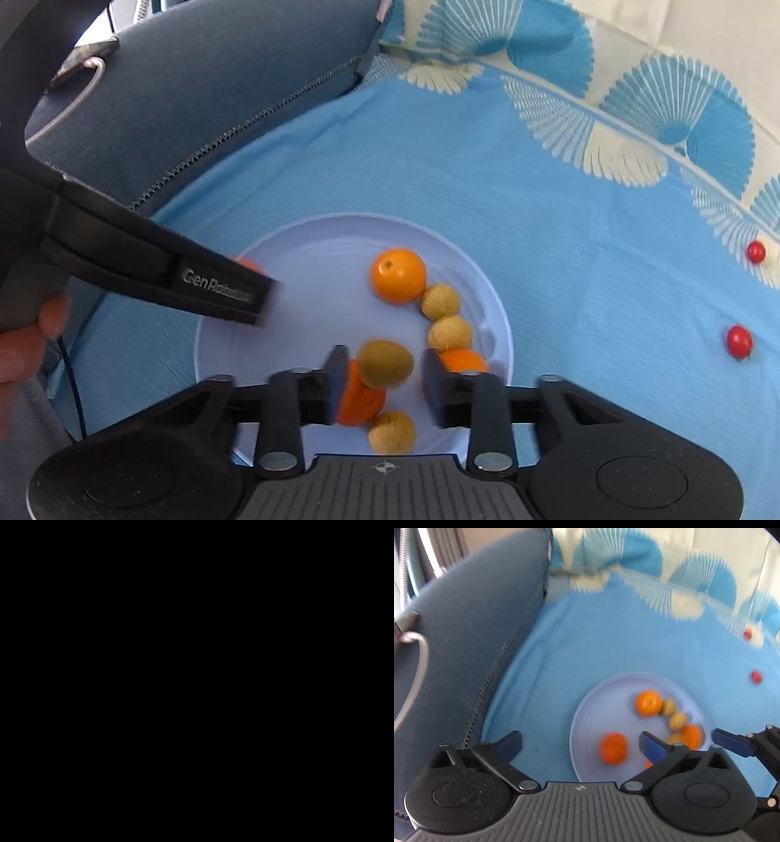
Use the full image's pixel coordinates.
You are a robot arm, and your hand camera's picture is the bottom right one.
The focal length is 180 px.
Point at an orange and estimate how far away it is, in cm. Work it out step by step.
Location: (613, 748)
Opposite edges: (598, 749), (628, 749)
Size in the image = 628 - 598 = 30 px
Real size ≈ 3.6 cm
Distance from the camera = focal length · real size / size in the image = 180 · 3.6 / 30 = 21.6 cm
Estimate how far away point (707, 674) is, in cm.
28.9
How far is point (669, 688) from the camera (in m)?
0.246
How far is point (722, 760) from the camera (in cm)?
6.9
